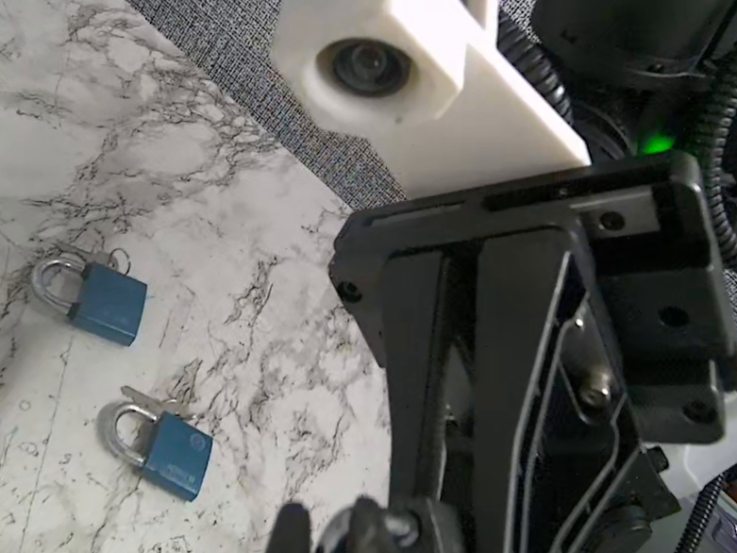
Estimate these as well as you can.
Is the surface at column 572, row 223 more distant from the camera than 0.07 meters?
=> Yes
The surface at column 415, row 54 — depth? I need it in m. Number only.
=> 0.119
Is the surface at column 419, row 108 or is the surface at column 435, row 180 the farther one from the camera?
=> surface at column 435, row 180
what is distance of the surface at column 189, row 184 to the camera
I need it in m. Number only.
=> 0.531
